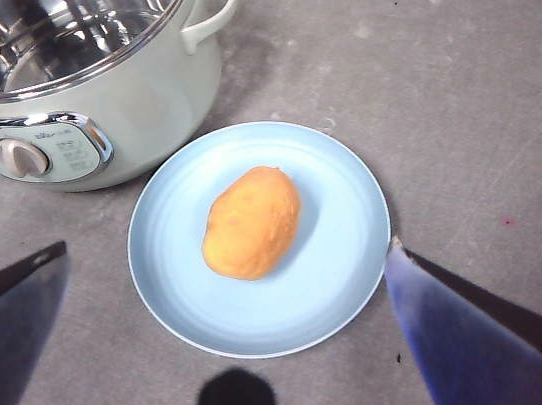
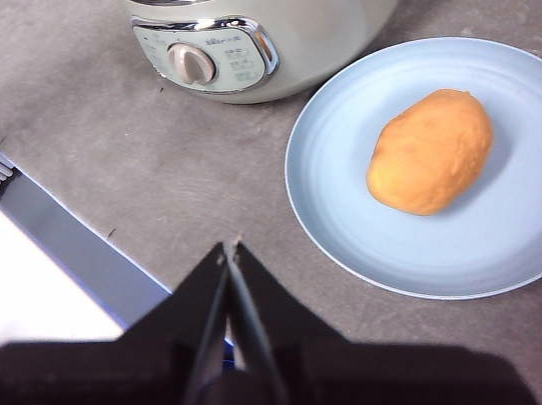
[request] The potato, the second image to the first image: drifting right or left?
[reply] left
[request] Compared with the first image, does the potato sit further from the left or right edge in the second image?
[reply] left
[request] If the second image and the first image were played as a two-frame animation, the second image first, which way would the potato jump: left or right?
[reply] left
